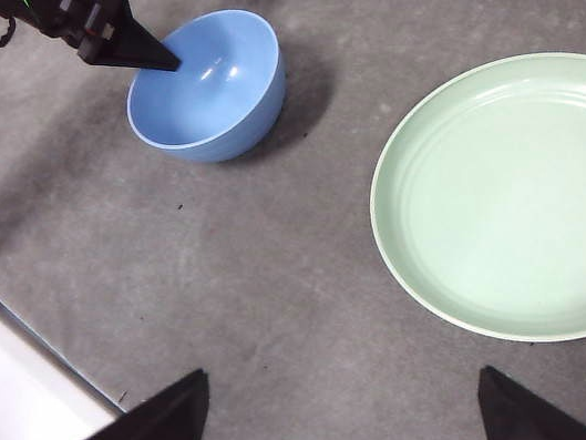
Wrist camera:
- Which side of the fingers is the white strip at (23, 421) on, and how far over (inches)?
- 9.8 inches left
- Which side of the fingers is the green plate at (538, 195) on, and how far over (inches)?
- 5.0 inches right
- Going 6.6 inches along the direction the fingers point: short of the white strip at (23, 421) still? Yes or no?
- yes
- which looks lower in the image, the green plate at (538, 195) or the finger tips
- the finger tips
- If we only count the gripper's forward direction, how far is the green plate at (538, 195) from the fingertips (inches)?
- 8.6 inches
